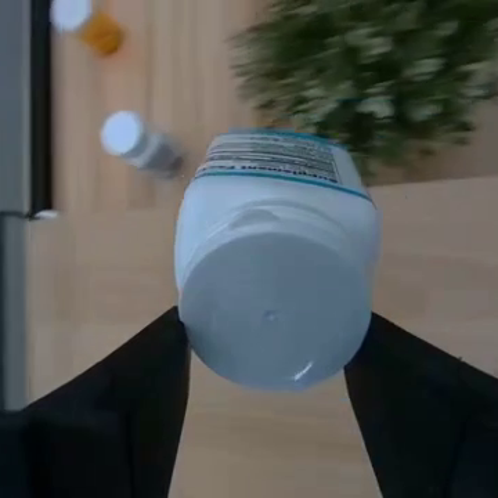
The real-world width of the round white cap at pixel column 122, row 133 is close to 4cm.
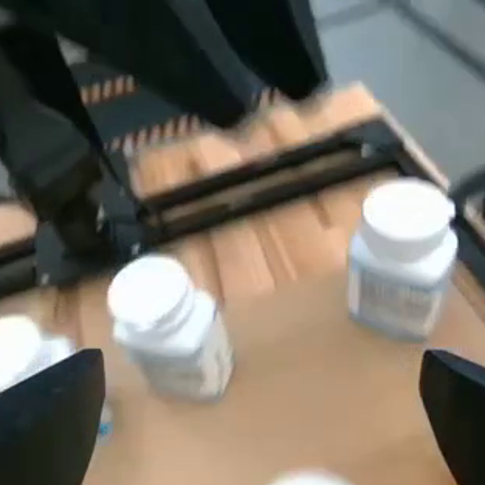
The real-world width of the white bottle at pixel column 405, row 245 is close to 5cm.
